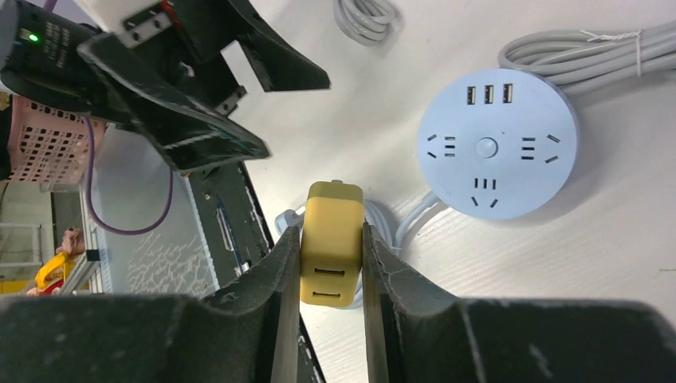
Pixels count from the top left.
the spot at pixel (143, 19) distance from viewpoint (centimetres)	24.0
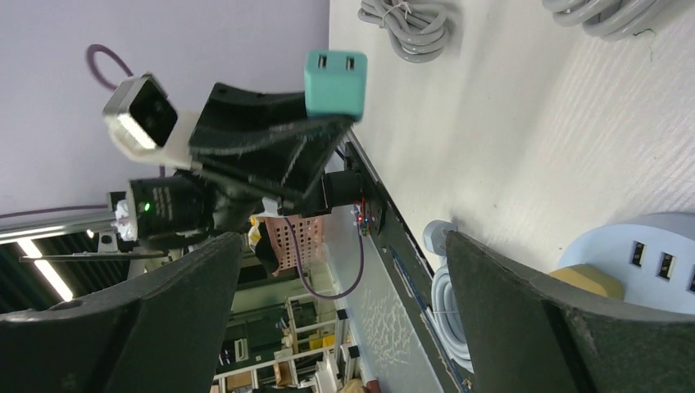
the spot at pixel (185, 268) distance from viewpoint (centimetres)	10.1
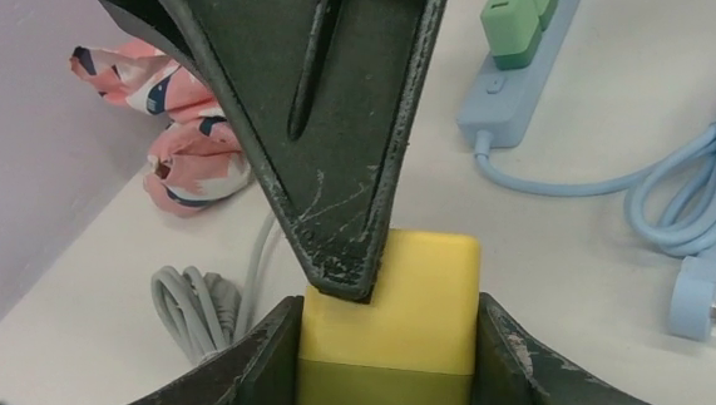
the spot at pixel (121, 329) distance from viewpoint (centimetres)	44.9
